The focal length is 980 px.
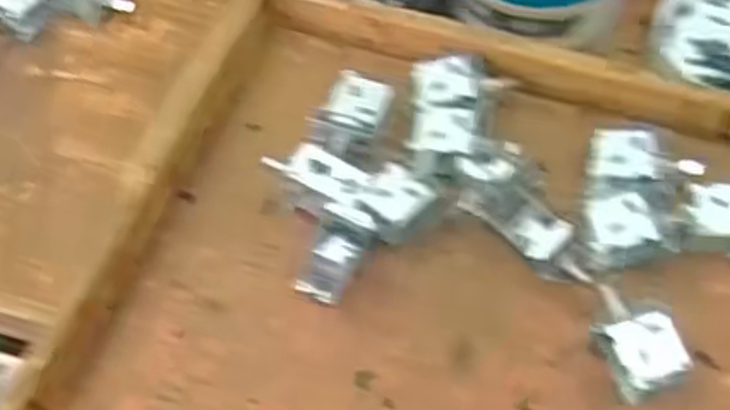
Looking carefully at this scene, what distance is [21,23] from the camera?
25.65 inches

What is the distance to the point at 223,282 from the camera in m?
0.521

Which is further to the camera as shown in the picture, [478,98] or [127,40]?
[127,40]

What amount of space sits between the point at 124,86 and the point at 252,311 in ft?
0.686

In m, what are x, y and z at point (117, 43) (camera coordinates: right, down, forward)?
(-0.166, -0.108, 0.654)

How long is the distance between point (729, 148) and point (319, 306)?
0.806ft

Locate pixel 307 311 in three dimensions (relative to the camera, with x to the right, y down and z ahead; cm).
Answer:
(-3.0, 5.6, 50.8)

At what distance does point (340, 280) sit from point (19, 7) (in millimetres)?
316

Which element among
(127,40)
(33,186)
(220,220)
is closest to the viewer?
(220,220)

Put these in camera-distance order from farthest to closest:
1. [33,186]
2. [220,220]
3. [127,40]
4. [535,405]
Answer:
[127,40] → [33,186] → [220,220] → [535,405]

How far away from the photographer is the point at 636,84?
54.4cm

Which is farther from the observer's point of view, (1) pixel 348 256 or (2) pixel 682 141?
(2) pixel 682 141

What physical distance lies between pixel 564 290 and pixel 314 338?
13.1 centimetres

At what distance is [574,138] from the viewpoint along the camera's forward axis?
1.835 feet

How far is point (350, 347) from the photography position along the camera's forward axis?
0.497 meters

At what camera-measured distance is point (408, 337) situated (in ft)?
1.633

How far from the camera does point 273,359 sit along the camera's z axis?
1.629 feet

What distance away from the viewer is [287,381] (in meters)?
0.491

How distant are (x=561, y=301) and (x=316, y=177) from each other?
0.141 meters

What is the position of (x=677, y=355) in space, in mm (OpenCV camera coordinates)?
(148, 72, 464)

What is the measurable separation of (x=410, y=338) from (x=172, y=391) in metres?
0.124

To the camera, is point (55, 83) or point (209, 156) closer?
point (209, 156)

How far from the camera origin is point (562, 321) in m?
0.496
